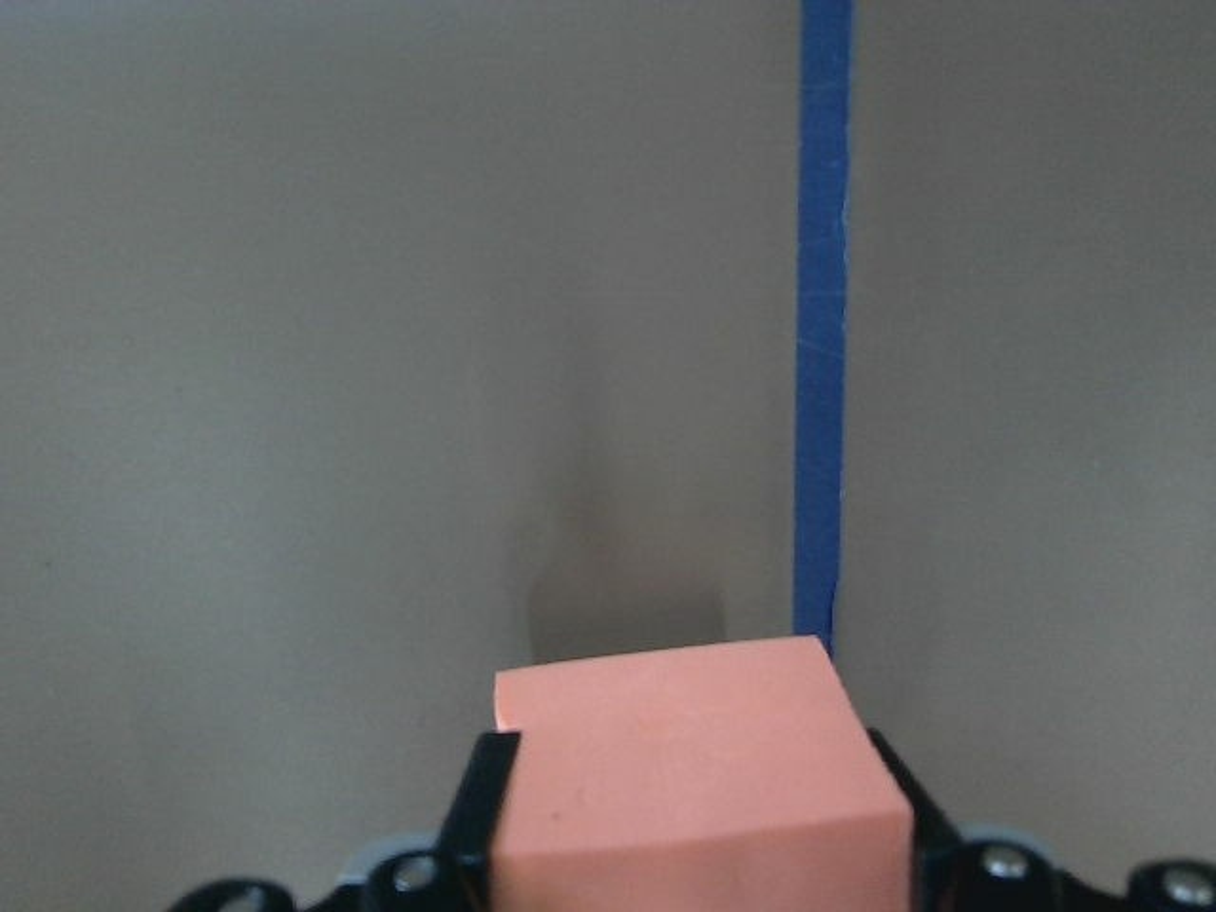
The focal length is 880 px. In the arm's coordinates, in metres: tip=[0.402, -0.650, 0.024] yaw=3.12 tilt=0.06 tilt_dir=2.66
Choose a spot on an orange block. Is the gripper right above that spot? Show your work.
Orange block: pixel (698, 778)
Where the gripper would land: (677, 777)
Offset right in the picture ~ 0.001 m
Offset up in the picture ~ 0.011 m
Picture right, in the arm's axes = (cos(yaw), sin(yaw)) = (cos(3.12), sin(3.12)) = (-1.000, 0.022)
Picture up, in the arm's axes = (-sin(yaw), cos(yaw)) = (-0.022, -1.000)
Move = offset right * picture right + offset up * picture up = 0.001 * (-1.000, 0.022) + 0.011 * (-0.022, -1.000) = (-0.001, -0.011) m
New position = tip + move = (0.402, -0.650) + (-0.001, -0.011) = (0.401, -0.661) m
Length of the move = sqrt((-0.001)**2 + (-0.011)**2) = 0.011 m
Lined up (within 0.02 m)? 0.011 < 0.02, so yes
